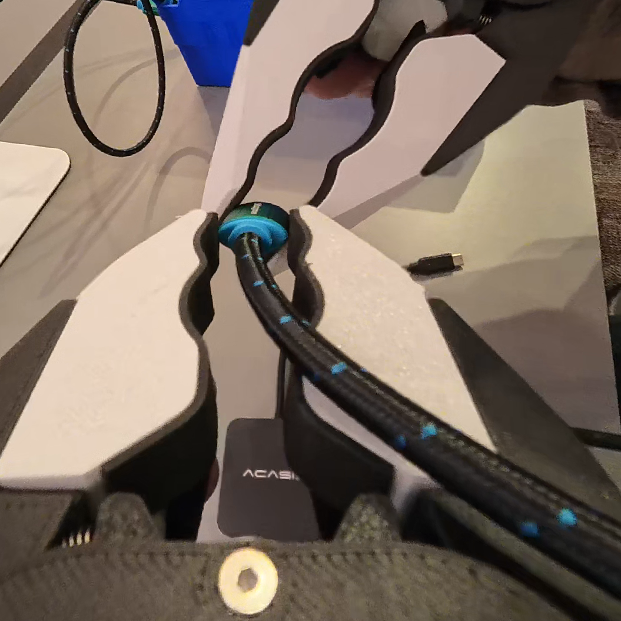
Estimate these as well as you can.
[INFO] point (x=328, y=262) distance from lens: 10.4 cm.
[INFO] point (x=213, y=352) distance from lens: 32.1 cm.
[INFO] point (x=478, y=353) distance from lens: 8.7 cm.
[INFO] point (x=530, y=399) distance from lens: 8.0 cm.
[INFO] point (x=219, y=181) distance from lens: 14.6 cm.
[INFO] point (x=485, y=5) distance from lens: 14.3 cm.
